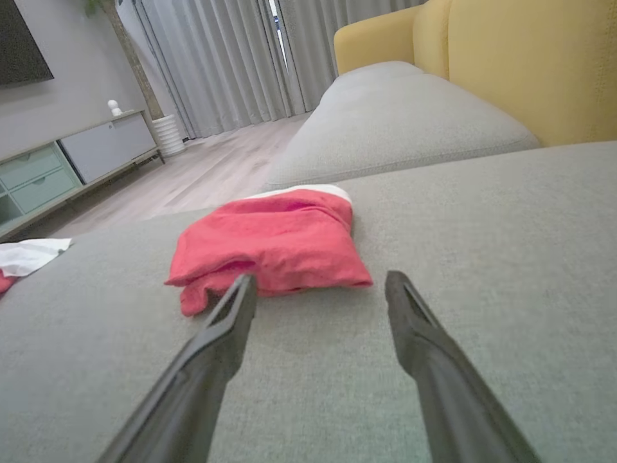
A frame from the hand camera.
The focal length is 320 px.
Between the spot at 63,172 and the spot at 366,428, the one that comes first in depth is the spot at 366,428.
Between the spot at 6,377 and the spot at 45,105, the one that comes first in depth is the spot at 6,377.
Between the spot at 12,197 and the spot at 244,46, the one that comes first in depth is the spot at 12,197.
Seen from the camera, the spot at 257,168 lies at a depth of seven feet.
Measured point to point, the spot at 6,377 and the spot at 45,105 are ten feet apart.
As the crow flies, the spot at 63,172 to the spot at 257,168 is four feet.
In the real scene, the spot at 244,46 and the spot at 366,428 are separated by thirteen feet, point to point.
